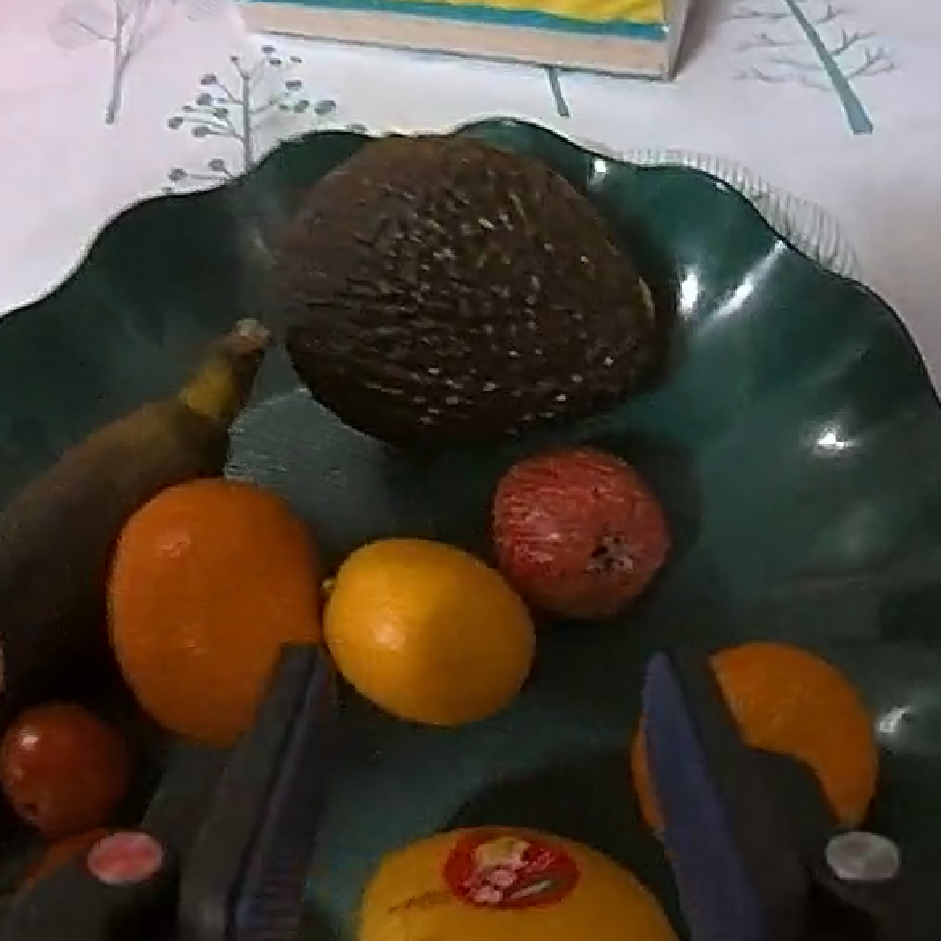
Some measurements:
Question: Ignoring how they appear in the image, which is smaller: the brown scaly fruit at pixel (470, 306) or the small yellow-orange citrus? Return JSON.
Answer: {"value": "small yellow-orange citrus"}

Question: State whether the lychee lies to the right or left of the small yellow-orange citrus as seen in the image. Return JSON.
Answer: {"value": "right"}

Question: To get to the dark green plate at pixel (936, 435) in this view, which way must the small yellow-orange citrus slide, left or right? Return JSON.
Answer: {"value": "right"}

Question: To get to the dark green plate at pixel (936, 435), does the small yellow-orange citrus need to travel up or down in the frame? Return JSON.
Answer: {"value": "up"}

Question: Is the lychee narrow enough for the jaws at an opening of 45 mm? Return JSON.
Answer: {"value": true}

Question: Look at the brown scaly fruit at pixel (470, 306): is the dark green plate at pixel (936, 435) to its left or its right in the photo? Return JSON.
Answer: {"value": "right"}

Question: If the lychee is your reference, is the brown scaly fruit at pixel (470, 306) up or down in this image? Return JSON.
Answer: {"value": "up"}

